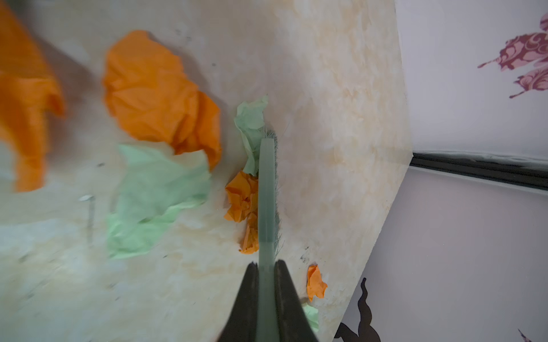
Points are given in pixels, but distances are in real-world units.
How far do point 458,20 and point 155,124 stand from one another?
52.0 cm

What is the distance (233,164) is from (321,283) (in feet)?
0.821

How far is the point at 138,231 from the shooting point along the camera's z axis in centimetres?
14.3

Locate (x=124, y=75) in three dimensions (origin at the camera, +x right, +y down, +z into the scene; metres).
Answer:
(-0.088, -0.051, 0.120)

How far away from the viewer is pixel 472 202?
0.484m

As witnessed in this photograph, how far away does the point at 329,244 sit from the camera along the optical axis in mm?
333

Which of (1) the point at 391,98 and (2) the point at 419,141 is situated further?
(2) the point at 419,141

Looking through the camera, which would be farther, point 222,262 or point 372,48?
point 372,48

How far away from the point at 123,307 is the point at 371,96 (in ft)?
1.344

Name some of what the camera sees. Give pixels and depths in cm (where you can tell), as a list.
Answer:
- paper scraps (160, 97): 13.1 cm
- brush (267, 192)

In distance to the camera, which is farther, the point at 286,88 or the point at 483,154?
the point at 483,154

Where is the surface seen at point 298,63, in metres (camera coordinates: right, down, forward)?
(0.036, -0.104, 0.215)

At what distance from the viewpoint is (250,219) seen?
20.4 centimetres

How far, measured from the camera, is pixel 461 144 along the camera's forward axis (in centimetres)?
51.3

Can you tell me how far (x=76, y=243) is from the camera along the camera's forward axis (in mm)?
124

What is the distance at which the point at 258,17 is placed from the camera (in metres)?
0.175

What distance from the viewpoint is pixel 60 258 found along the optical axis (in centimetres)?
12.0

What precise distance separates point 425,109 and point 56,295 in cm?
68.9
